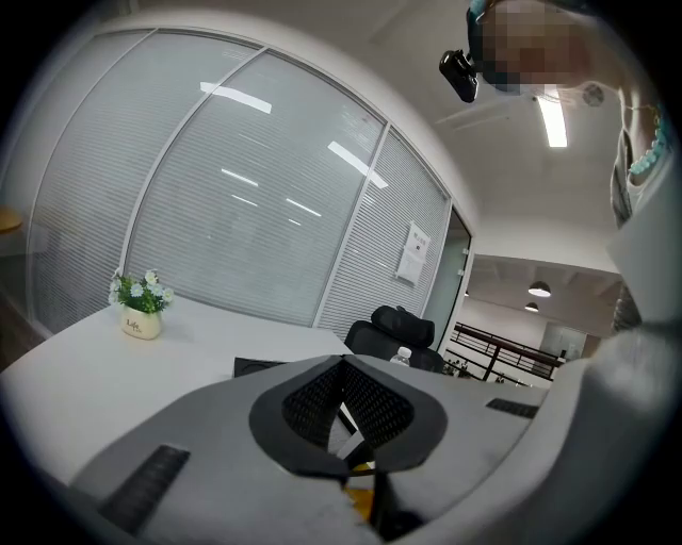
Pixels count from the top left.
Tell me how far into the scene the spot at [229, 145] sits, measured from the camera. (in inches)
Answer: 23.7
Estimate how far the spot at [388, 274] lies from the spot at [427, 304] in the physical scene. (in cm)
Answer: 152.8
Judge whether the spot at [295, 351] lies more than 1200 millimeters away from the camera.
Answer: Nope
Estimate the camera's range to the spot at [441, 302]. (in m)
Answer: 2.183
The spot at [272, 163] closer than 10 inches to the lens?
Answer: Nope
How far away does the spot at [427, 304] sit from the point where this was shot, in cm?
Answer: 230.9
